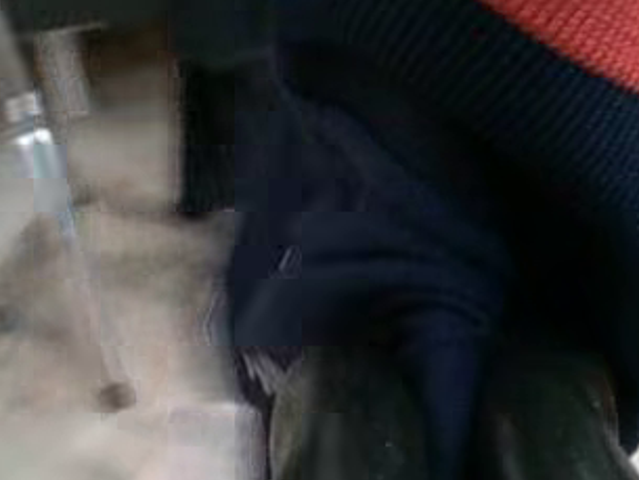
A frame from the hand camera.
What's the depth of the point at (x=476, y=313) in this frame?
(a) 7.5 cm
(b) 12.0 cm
(a) 7.5 cm

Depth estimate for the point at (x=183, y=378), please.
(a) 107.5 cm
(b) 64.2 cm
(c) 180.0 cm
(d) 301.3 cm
(a) 107.5 cm

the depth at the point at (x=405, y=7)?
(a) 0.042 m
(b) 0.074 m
(b) 0.074 m

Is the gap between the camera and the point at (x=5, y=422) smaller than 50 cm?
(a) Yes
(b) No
(b) No

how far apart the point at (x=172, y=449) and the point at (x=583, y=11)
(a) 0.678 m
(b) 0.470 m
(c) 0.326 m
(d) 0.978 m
(d) 0.978 m

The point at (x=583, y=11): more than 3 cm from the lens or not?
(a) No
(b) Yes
(b) Yes

